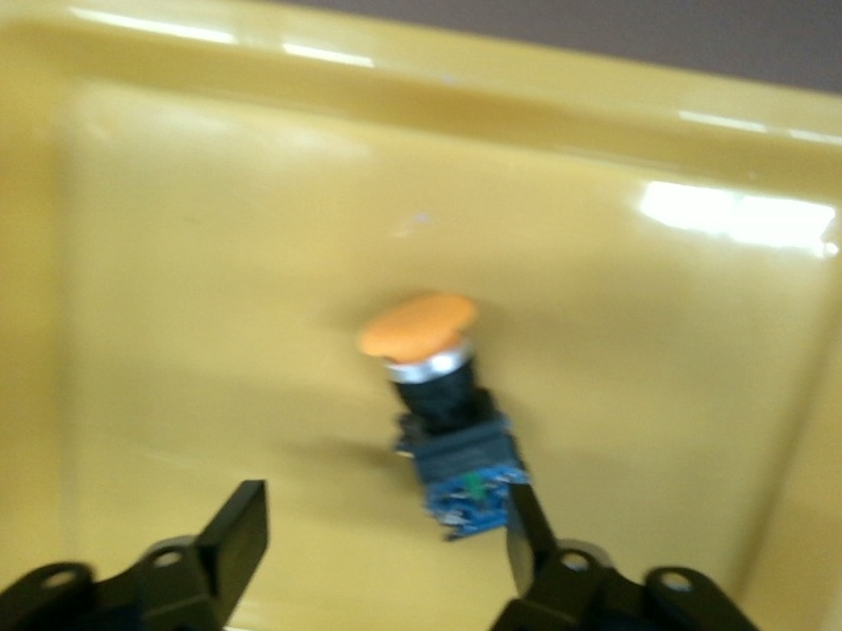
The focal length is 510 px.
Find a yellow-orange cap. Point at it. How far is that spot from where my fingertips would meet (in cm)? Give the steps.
Where the fingertips would meet: pixel (390, 502), depth ~ 16.4 cm
Yellow-orange cap: pixel (422, 327), depth ~ 16.1 cm
Forward = object depth - fingertip depth = 16.1 - 16.4 = -0.3 cm
Right of the fingertips ~ 1.0 cm
Down from the fingertips ~ -5.6 cm
Total distance = sqrt(forward**2 + right**2 + down**2) = sqrt((-0.3)**2 + 1.0**2 + (-5.6)**2) = 5.7 cm
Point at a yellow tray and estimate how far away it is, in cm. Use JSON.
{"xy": [234, 178], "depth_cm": 17.7}
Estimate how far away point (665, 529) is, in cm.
20.7
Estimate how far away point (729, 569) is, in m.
0.211
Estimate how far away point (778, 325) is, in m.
0.186
